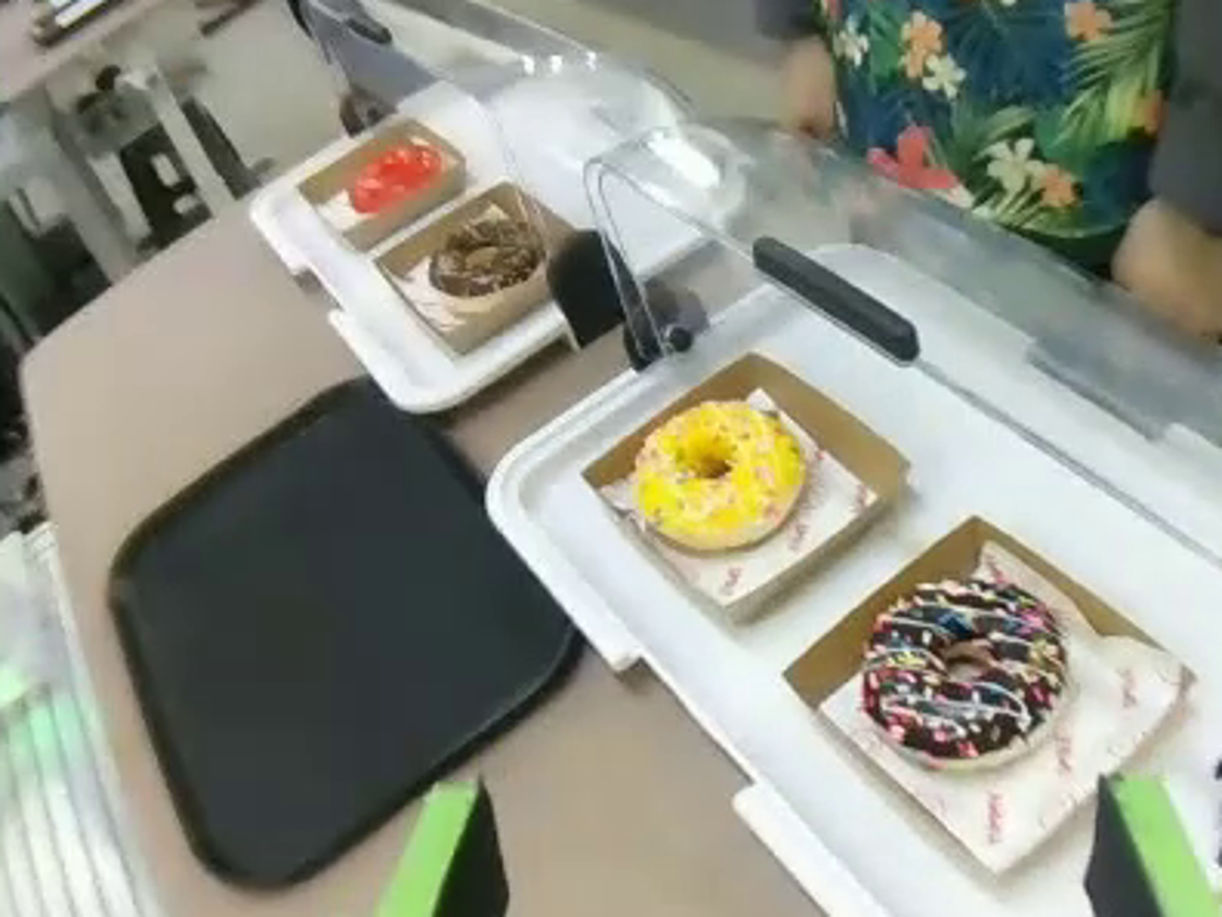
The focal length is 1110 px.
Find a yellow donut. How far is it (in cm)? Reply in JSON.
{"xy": [720, 473], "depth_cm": 61.7}
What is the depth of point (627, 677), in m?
0.564
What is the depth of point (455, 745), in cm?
54.7
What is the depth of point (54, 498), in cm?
79.6
